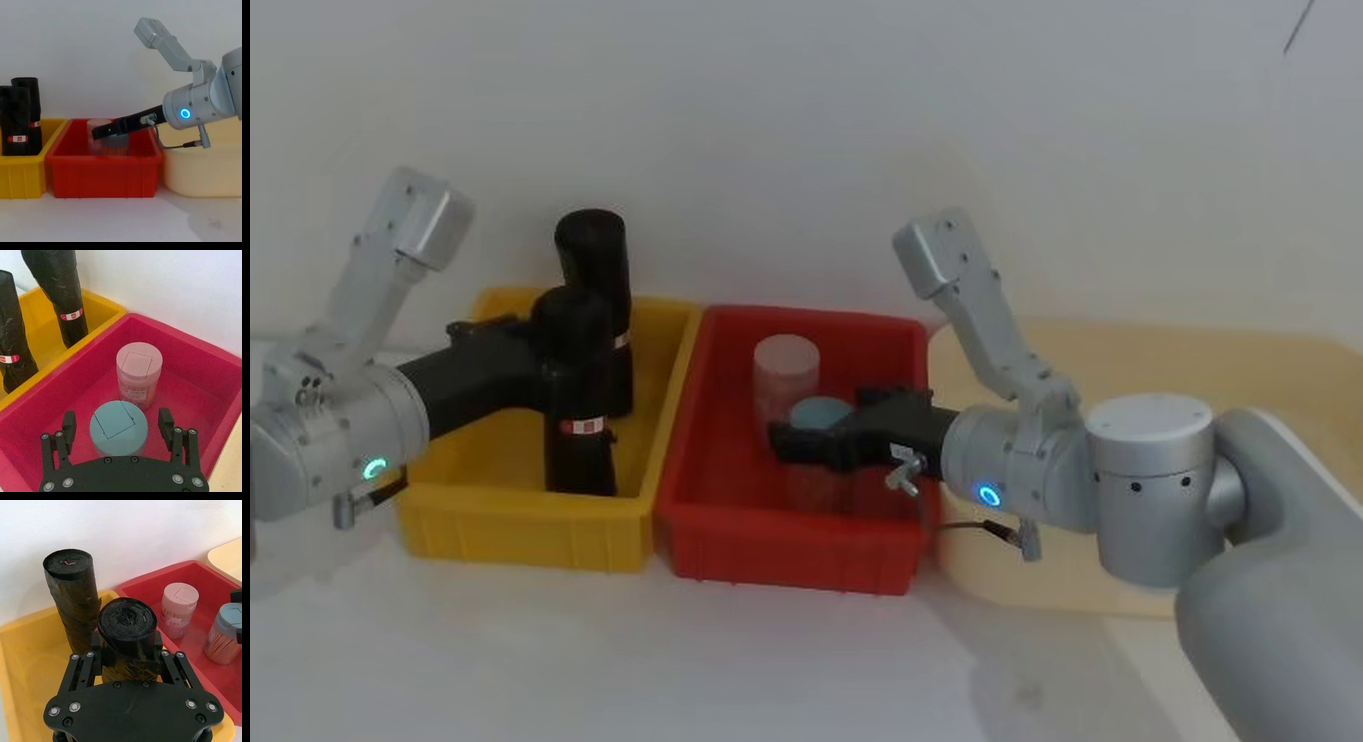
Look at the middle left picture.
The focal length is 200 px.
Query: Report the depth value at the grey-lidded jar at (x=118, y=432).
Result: 161 mm
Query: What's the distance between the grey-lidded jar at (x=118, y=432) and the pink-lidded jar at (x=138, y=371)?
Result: 67 mm
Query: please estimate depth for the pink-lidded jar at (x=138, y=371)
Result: 202 mm
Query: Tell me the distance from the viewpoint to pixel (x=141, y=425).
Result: 165 mm
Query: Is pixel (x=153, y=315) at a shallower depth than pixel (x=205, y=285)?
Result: no
